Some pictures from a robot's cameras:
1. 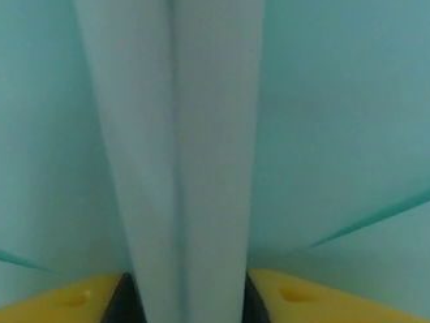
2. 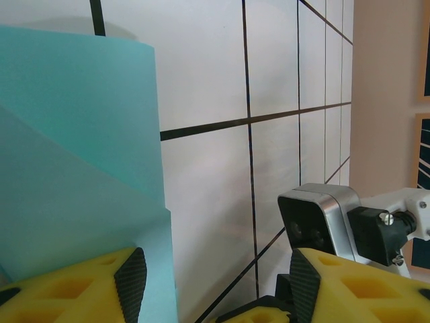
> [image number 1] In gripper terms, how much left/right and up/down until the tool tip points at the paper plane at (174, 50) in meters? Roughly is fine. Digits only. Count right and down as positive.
[0.00, -0.04]
